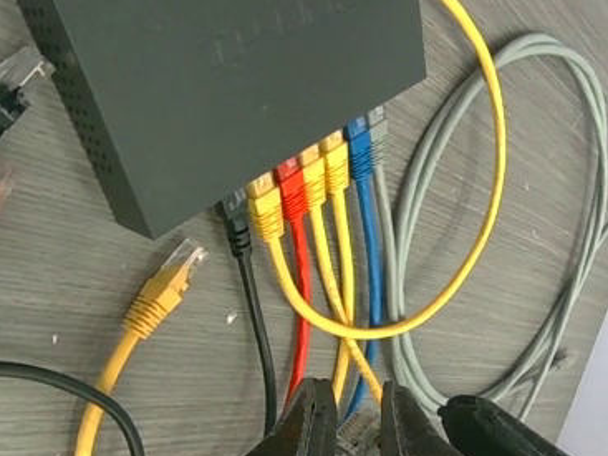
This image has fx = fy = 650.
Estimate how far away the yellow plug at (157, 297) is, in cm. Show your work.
Real size ≈ 4.3 cm
Endpoints: (130, 329), (202, 247)
Apparent size = sqrt((202 - 130)^2 + (329 - 247)^2) = 109 px
Depth = focal length * real size / apparent size = 650 * 4.3 / 109 = 25.6 cm
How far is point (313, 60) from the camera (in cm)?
25.2
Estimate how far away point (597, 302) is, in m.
0.674
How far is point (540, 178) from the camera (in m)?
0.484
